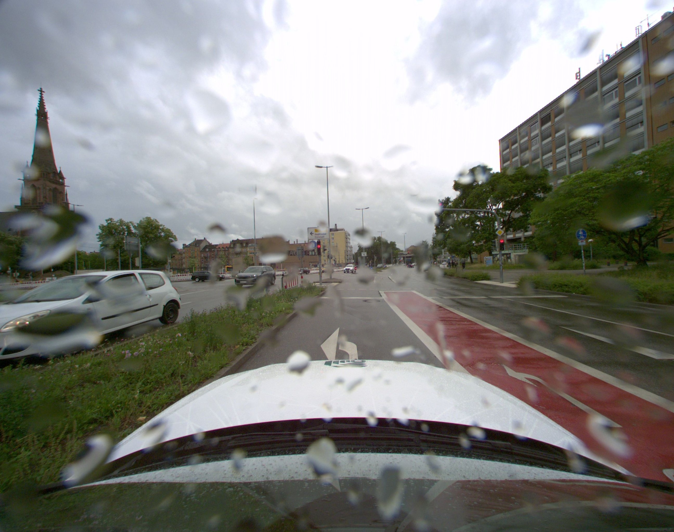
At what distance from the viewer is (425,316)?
24.0 ft

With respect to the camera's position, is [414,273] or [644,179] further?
[414,273]

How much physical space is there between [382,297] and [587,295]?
8202mm

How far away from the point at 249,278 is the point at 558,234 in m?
23.9

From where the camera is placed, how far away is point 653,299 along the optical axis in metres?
8.45

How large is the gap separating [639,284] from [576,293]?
2.09m

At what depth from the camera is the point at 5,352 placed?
172 inches

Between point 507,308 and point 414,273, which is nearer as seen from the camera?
point 507,308

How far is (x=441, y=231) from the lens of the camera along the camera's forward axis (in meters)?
54.7

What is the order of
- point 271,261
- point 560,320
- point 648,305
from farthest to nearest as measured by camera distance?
point 271,261 → point 648,305 → point 560,320

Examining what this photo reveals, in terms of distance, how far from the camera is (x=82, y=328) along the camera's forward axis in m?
4.64

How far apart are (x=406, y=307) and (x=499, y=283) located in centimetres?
1230

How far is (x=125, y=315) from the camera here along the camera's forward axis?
5.33m

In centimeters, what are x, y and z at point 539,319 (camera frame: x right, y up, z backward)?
(518, -142, -661)

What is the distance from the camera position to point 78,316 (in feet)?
15.8

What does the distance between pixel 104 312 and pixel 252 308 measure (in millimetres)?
3275

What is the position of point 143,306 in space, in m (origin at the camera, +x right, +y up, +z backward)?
(-4.61, -0.97, -5.87)

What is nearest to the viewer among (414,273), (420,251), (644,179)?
(644,179)

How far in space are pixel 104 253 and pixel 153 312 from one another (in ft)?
332

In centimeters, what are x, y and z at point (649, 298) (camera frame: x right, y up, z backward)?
(1030, -111, -843)

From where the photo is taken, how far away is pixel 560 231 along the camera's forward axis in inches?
682

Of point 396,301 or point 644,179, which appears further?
point 644,179

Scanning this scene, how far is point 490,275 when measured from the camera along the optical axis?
24.9 metres
